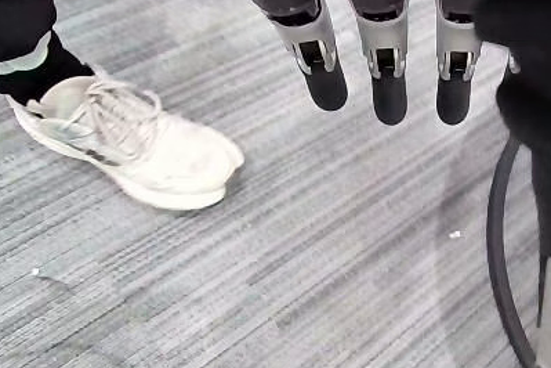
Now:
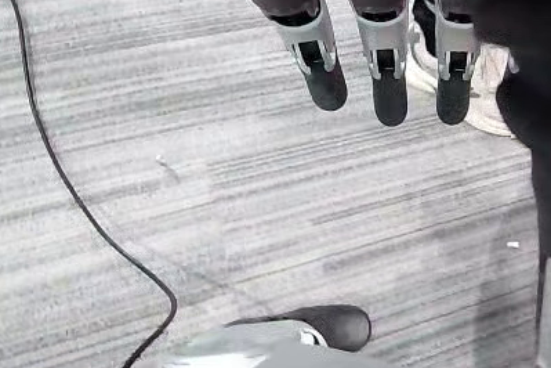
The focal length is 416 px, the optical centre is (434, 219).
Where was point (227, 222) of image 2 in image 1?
[149, 318]
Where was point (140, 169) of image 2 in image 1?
[18, 293]
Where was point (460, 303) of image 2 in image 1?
[423, 309]
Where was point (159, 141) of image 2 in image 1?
[29, 253]
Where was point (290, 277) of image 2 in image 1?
[245, 348]
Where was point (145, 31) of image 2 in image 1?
out of view
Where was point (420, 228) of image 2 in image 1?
[363, 250]
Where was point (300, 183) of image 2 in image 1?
[219, 246]
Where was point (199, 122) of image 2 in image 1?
[69, 215]
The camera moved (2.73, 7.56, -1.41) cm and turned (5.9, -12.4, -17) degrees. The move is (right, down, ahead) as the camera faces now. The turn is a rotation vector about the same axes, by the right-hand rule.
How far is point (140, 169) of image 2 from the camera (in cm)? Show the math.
Match in image 1: (18, 293)
Lens distortion: small
Without the rotation = (18, 293) rotated by (-5.9, 12.4, 17) degrees = (157, 227)
Parallax in y = 227 - 169 = 58 px
Pixels from centre = 227 - 219 = 8 px
Depth = (focal length * move down - pixels from centre * move ahead) / parallax = (416 * 7.56 - 8 * (-1.41)) / 58 = (3144.96 - (-11.28)) / 58 = 3156.24 / 58 = 54.4 cm
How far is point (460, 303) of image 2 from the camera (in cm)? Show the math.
Match in image 1: (423, 309)
Lens distortion: small
Without the rotation = (423, 309) rotated by (-5.9, 12.4, 17) degrees = (480, 362)
Parallax in y = 362 - 303 = 59 px
Pixels from centre = 362 - 219 = 143 px
Depth = (focal length * move down - pixels from centre * move ahead) / parallax = (416 * 7.56 - 143 * (-1.41)) / 59 = (3144.96 - (-201.63)) / 59 = 3346.59 / 59 = 56.7 cm
